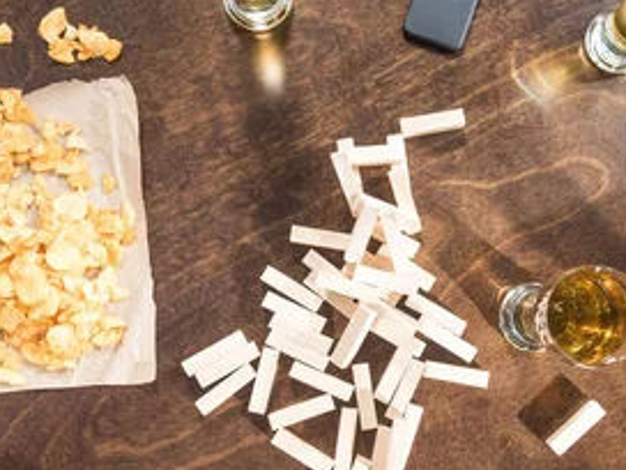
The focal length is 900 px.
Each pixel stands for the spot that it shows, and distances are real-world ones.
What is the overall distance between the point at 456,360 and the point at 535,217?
10.6 inches

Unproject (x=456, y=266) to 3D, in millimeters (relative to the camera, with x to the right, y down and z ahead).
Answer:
(233, 51, 1533)

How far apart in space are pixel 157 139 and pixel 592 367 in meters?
0.80

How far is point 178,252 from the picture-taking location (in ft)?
4.91

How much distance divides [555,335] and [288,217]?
0.46m

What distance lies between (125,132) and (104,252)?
21 centimetres

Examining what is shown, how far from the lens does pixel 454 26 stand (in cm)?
155

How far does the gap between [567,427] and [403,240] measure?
39 centimetres

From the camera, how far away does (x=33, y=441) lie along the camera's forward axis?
144cm

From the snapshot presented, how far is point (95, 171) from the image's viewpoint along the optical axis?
1.50 meters

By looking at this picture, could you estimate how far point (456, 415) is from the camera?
1.50m

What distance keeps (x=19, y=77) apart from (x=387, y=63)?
2.08 ft

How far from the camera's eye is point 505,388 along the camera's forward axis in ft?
4.96

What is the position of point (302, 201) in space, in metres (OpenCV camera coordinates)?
(-0.02, -0.06, 1.53)

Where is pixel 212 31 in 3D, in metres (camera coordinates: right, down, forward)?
(-0.17, -0.35, 1.54)

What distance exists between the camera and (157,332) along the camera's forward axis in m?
1.47

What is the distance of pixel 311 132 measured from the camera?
5.06 ft

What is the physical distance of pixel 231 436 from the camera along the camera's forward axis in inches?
57.6
